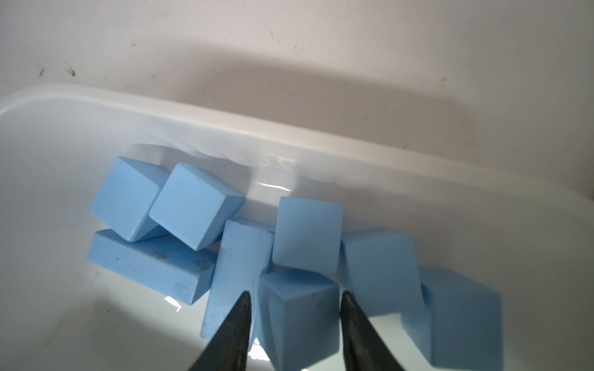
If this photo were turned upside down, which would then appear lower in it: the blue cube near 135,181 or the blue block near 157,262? the blue cube
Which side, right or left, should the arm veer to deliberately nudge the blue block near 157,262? left
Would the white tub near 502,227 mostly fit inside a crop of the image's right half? yes
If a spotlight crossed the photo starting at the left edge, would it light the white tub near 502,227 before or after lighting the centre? after
